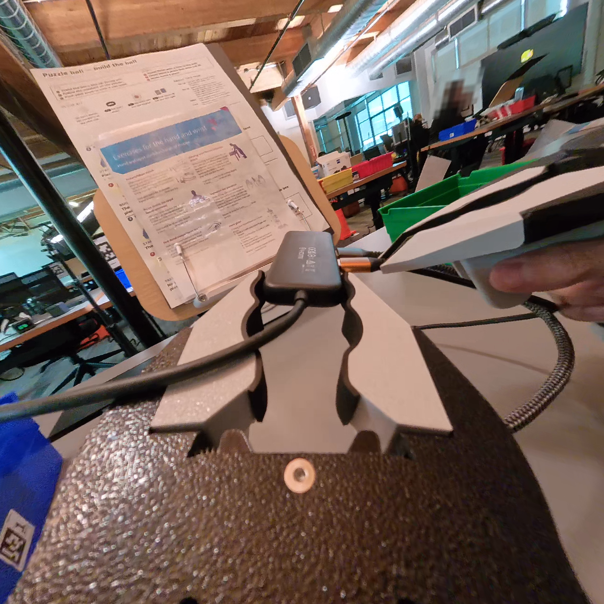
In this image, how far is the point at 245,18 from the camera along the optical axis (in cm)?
353.3

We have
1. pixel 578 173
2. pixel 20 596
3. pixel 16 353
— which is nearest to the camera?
pixel 20 596

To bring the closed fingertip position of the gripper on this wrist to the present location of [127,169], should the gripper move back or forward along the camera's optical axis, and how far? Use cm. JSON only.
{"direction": "forward", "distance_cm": 22.9}

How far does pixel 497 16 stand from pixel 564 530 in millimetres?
8333

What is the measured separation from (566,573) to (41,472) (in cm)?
42.0

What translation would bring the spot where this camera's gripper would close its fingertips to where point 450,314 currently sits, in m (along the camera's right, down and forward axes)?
(0.183, 0.030, 0.158)

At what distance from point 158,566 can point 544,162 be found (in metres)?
0.227

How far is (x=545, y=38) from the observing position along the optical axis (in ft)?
13.083

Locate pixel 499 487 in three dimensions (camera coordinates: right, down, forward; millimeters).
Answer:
(40, 38, 52)

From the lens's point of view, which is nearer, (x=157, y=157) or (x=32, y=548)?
(x=32, y=548)

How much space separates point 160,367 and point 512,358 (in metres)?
0.280

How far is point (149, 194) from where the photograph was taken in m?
0.382

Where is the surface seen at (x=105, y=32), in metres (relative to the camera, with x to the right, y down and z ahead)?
(-2.293, -3.146, 2.962)

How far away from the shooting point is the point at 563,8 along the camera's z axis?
435.0cm

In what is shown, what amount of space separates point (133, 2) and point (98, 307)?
13.197 feet

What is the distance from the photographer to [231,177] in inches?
16.41

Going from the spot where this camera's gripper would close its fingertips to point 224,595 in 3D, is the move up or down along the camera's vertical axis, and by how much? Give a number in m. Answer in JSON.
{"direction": "down", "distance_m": 0.057}

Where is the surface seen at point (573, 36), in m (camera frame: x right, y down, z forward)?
(4.104, -4.009, 3.829)

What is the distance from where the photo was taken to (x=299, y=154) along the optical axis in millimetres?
458

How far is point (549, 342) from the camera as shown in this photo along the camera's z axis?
23.1cm

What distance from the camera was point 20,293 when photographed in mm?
2148

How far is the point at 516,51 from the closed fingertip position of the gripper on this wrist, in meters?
6.775

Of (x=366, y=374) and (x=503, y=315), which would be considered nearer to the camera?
(x=366, y=374)

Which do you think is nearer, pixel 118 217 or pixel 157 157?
pixel 118 217

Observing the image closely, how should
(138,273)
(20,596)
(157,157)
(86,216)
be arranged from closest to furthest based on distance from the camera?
(20,596)
(138,273)
(157,157)
(86,216)

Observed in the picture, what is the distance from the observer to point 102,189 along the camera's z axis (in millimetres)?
368
